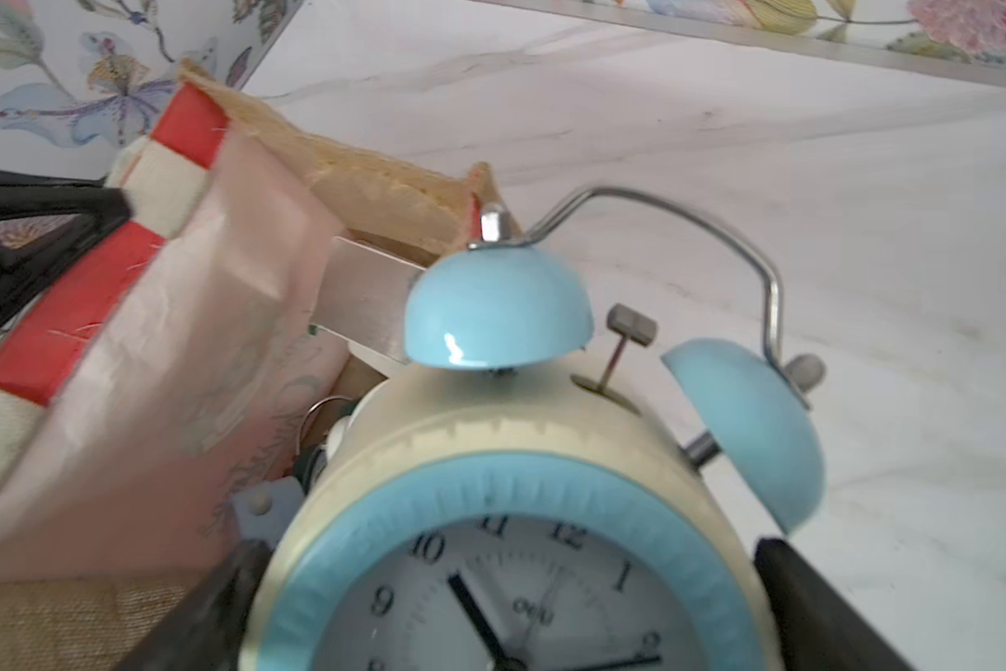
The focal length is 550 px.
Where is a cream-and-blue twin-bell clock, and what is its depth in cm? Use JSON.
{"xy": [512, 610], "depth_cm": 7.8}
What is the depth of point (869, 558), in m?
0.320
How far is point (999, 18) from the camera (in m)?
0.424
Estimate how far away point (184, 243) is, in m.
0.288
